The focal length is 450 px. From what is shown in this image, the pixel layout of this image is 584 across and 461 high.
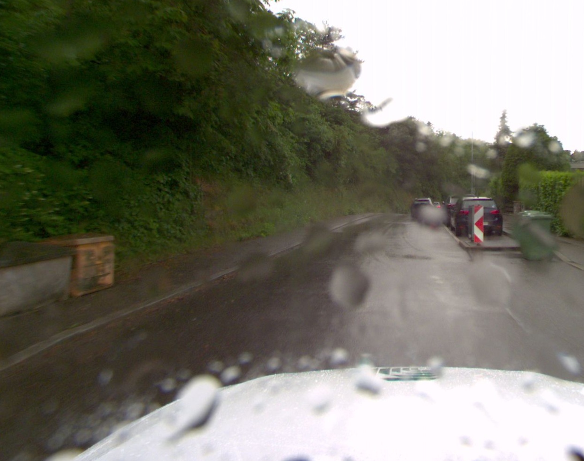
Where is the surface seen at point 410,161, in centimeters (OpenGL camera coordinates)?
(1914, 1092, -7012)

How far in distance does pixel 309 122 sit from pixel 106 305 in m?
19.5

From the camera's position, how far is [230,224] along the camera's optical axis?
591 inches

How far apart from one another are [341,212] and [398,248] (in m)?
18.9

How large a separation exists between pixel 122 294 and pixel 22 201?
205cm

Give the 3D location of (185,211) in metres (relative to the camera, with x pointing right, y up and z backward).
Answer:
(-2.61, 0.55, -12.88)

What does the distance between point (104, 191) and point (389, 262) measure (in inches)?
228

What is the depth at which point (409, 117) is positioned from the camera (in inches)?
2795

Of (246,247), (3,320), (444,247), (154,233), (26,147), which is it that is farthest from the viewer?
(246,247)

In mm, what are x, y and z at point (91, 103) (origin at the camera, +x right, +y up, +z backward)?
(-3500, 2324, -9168)

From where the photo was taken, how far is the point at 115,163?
32.2ft

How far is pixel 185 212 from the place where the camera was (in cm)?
1275

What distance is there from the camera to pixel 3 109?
8192mm

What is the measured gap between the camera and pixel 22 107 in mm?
8776

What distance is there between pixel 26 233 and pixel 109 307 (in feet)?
6.90

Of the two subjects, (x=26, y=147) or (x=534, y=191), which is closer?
(x=26, y=147)

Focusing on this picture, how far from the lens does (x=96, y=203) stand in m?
9.64

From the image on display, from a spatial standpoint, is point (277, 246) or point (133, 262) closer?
point (133, 262)

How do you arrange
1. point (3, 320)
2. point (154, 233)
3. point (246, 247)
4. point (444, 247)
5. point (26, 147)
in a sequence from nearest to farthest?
point (3, 320) → point (26, 147) → point (154, 233) → point (444, 247) → point (246, 247)

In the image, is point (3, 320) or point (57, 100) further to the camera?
point (57, 100)

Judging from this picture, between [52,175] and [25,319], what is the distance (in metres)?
2.87

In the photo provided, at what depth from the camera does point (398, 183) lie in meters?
67.8

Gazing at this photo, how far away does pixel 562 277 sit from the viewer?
24.1ft
